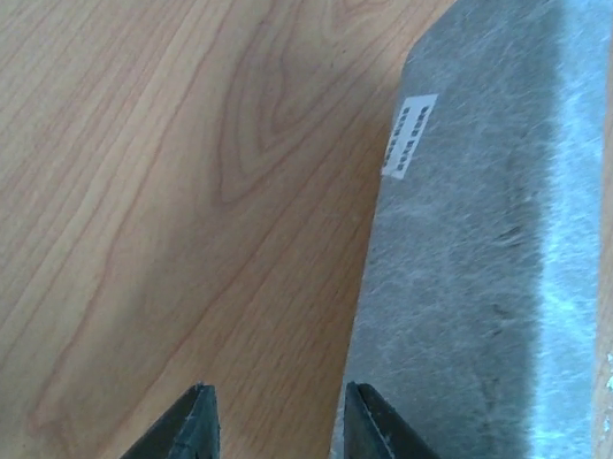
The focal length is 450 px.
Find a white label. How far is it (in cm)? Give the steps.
Position in the image: (418, 108)
Endpoints: (390, 175), (421, 96)
Size in pixels = √((421 - 390)² + (175 - 96)²) = 85 px
True size ≈ 2.5 cm
Distance = focal length × true size / size in pixels = 450 × 2.5 / 85 = 13.2 cm
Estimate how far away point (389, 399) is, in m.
0.103
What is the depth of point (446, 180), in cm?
11.1
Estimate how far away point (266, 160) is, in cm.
16.2
